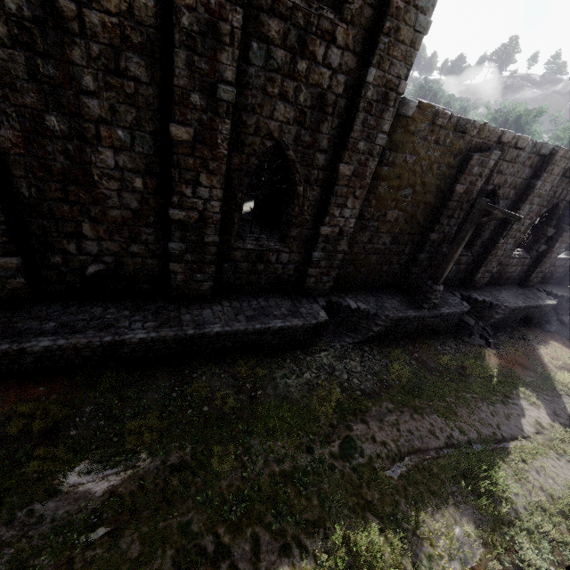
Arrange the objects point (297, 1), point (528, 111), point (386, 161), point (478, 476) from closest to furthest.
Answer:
point (297, 1) < point (478, 476) < point (386, 161) < point (528, 111)

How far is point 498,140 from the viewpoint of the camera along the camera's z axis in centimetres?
1055

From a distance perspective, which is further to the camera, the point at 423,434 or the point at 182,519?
the point at 423,434

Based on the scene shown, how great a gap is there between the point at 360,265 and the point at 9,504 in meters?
11.3

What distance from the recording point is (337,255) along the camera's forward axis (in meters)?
10.5

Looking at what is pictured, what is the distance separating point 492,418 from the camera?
9.65 metres

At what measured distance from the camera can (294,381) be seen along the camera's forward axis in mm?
8859

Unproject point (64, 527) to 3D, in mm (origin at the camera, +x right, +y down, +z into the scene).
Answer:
(-3746, 4125, 4844)

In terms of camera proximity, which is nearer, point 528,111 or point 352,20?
point 352,20

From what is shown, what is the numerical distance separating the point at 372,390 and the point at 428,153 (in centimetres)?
828

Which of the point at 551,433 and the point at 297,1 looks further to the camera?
the point at 551,433

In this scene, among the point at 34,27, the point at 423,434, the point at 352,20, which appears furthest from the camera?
the point at 423,434

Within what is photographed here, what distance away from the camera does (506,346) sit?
14.1 m

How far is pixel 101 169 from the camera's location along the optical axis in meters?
6.72

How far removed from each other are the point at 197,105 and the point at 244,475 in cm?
823

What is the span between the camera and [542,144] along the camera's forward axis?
11539 millimetres

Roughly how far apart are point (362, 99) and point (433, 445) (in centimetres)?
983

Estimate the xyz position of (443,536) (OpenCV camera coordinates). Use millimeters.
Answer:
(3482, 5511, 6242)

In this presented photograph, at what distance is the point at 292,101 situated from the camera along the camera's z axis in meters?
7.31

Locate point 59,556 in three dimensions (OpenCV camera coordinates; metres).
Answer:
(-3.58, 4.30, 4.52)

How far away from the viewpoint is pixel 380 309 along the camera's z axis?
1159 cm

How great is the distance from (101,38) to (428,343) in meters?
14.2

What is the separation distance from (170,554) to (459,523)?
20.4 feet
